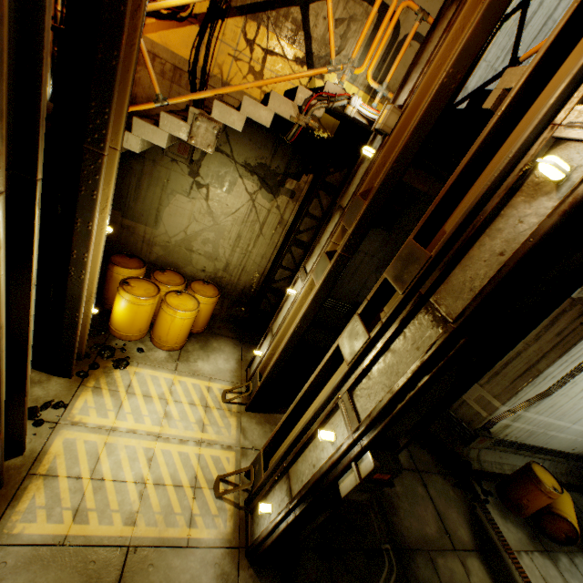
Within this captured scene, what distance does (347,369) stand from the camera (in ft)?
11.0

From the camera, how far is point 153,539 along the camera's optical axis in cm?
394

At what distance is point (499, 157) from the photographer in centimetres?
256

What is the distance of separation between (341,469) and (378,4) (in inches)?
236

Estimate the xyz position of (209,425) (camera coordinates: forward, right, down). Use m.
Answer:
(5.61, -1.59, 2.59)

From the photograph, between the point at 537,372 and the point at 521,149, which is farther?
the point at 537,372

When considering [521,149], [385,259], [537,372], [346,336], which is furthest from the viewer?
[385,259]

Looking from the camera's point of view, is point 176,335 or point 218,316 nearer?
point 176,335

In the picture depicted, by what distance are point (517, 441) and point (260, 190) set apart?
9.92 m

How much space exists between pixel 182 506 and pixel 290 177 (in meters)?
6.69

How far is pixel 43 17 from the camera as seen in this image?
6.02 feet

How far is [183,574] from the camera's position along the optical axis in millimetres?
3801

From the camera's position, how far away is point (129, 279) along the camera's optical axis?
619cm

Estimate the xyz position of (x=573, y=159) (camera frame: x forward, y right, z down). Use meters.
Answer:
(1.92, 1.86, -0.87)

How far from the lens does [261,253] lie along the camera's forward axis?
794 cm

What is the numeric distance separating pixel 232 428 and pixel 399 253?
472 centimetres

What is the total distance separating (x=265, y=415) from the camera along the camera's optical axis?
6371mm

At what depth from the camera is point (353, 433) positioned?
2.94 meters

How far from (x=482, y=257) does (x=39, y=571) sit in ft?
18.5

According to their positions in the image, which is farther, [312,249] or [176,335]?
[176,335]

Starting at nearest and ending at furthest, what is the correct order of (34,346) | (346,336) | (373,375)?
(373,375) → (346,336) → (34,346)

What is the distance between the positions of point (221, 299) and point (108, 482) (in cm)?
503

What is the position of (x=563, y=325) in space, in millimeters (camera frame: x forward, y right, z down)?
(6379, 5950, 748)
